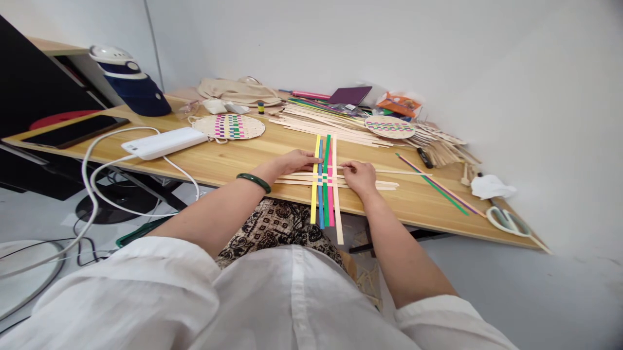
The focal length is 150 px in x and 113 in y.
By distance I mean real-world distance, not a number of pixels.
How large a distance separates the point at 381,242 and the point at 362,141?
42.7 centimetres

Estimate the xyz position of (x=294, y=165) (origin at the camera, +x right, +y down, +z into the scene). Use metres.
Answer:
(-0.033, -0.030, 0.328)

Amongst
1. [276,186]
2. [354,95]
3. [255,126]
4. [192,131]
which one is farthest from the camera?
[354,95]

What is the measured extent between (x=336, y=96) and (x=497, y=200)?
2.532 feet

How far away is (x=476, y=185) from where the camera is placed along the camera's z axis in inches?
17.13

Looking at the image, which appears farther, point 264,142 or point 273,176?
point 264,142

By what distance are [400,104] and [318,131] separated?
40.2cm

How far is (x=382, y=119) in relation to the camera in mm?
623

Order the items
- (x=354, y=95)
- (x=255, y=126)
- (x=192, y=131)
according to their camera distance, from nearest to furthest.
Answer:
(x=192, y=131) → (x=255, y=126) → (x=354, y=95)

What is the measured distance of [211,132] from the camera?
0.43 m

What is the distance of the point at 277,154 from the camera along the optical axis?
0.42m

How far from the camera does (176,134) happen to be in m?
0.37

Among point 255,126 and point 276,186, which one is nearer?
point 276,186

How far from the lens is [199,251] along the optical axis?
15.7cm

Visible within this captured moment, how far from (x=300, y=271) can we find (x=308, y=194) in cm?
19.6

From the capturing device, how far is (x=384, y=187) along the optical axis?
0.40 metres

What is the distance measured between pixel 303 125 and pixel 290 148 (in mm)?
165

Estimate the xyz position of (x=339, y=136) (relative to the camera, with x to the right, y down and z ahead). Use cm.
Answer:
(10.6, -18.4, 54.1)

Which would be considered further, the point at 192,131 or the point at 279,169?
the point at 192,131

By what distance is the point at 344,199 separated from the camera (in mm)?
355

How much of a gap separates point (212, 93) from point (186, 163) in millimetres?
502

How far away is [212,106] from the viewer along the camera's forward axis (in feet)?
1.59

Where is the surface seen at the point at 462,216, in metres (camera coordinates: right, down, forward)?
(0.369, 0.132, 0.371)
